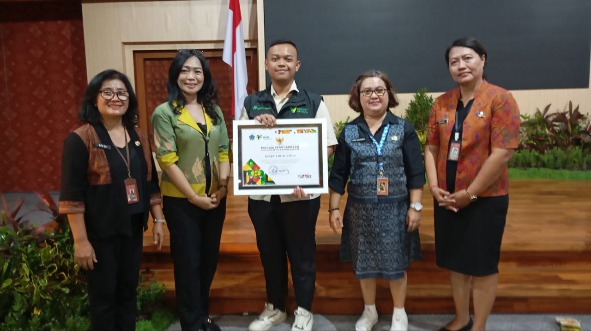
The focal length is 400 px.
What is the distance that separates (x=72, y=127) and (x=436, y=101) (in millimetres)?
4904

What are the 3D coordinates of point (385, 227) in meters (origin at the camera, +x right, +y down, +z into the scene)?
(0.45, 0.31, 1.97)

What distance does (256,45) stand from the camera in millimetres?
5188

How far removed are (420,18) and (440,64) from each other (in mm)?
643

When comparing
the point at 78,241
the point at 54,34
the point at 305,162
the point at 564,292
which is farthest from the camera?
the point at 54,34

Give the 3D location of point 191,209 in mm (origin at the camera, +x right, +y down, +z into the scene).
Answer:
(-499, 211, 1897)

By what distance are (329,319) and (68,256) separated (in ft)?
4.88

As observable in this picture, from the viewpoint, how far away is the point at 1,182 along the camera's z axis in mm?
5305

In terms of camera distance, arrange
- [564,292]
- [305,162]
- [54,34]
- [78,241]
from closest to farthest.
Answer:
[78,241]
[305,162]
[564,292]
[54,34]

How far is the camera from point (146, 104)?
5328mm

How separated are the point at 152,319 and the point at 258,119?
1.32 meters

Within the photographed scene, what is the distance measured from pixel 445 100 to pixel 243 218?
205cm

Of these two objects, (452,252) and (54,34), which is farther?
(54,34)

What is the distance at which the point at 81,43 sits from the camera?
17.1 ft

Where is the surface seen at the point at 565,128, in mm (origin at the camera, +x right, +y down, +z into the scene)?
(3476, -479, 5098)

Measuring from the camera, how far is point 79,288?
2141 millimetres

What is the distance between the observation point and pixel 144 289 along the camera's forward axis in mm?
2326

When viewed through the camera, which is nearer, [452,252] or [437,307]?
[452,252]

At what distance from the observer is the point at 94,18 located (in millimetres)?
5035

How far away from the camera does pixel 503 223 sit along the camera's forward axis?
189 centimetres

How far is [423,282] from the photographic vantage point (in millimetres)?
2527

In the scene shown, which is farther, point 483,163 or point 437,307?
point 437,307

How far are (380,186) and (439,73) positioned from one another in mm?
3819
